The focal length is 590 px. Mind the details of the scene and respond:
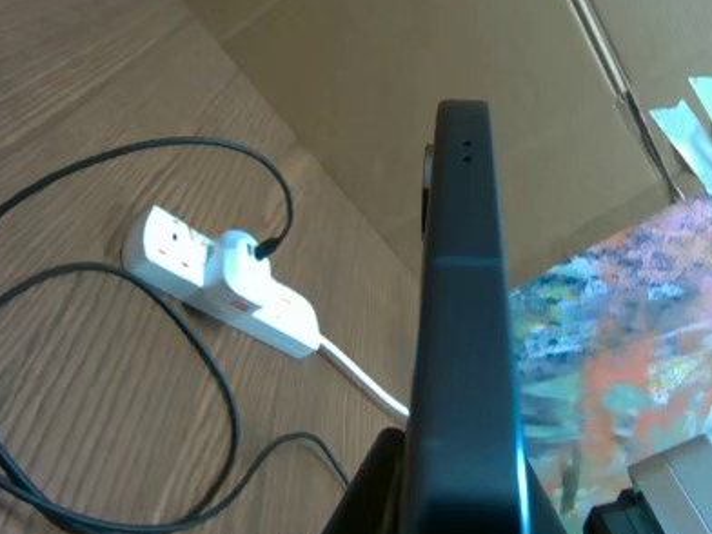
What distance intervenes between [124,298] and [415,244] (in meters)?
0.600

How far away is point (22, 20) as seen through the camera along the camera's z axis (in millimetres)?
509

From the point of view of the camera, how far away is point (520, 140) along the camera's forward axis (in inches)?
34.56

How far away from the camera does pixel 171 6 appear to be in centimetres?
75.2

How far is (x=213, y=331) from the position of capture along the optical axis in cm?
51.2

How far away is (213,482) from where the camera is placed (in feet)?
1.416

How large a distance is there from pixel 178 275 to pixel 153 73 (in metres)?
0.278

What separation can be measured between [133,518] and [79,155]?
276 mm

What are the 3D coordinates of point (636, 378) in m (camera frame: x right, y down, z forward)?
(0.578, 0.230, 1.163)

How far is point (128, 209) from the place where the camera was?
500 mm

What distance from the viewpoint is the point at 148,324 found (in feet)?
1.495

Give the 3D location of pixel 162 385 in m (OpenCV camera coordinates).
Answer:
(-0.134, 0.083, 0.436)

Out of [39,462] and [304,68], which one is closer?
[39,462]

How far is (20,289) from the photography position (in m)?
0.378

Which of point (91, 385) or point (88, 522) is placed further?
point (91, 385)

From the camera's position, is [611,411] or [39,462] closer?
[39,462]

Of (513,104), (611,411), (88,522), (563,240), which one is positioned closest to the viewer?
(88,522)

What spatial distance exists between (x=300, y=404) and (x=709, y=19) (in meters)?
0.754

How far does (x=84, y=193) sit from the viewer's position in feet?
1.539

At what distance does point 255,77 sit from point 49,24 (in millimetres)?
340

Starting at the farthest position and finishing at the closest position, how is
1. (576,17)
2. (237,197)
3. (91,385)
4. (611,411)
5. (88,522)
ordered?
(611,411) > (576,17) > (237,197) > (91,385) > (88,522)

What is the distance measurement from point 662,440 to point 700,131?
0.734 metres

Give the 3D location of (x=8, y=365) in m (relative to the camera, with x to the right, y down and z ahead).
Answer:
(-0.192, 0.055, 0.353)
